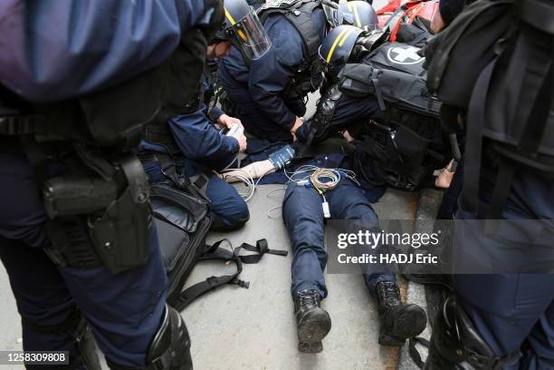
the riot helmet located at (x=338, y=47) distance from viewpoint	3.1 m
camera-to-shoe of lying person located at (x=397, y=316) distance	2.3 m
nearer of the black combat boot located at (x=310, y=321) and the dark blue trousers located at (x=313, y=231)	the black combat boot
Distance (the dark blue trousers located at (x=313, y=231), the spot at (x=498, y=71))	1.2 m
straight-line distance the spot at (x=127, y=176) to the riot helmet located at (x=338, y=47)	1.7 m
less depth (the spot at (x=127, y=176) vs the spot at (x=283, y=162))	the spot at (x=127, y=176)
